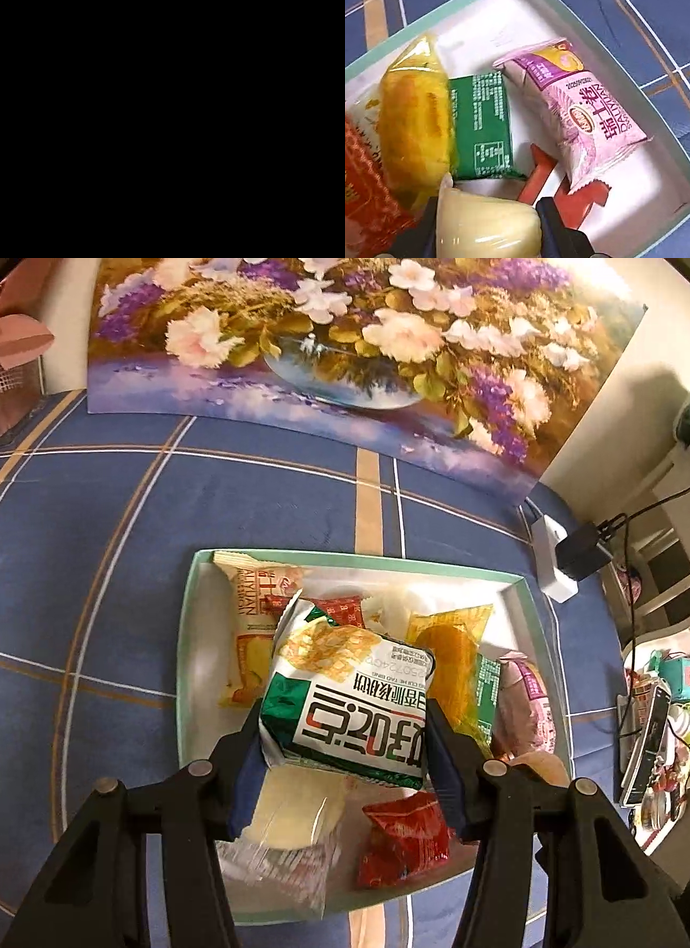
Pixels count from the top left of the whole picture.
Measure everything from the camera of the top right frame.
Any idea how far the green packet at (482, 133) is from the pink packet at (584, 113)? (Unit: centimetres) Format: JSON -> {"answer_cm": 6.4}
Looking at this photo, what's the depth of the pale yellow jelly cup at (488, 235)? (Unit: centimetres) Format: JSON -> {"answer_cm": 10.0}
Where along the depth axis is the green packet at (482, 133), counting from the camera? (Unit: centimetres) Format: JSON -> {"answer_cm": 19.0}
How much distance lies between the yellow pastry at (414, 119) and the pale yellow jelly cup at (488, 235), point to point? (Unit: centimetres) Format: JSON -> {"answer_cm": 9.7}
